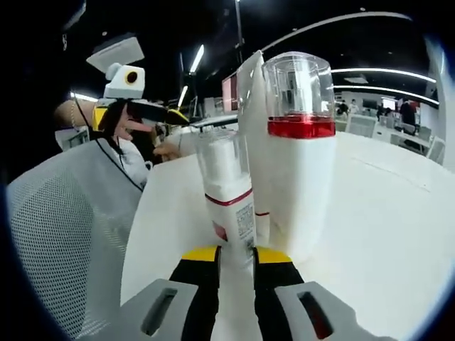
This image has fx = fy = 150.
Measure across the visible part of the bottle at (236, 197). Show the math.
Real size ≈ 3.5 cm
Endpoints: (206, 201), (253, 195)
Size in the image = sqrt((253 - 206)^2 + (201 - 195)^2) = 47 px
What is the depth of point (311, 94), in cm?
6.6
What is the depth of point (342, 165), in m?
0.32
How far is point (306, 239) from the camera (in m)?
0.09
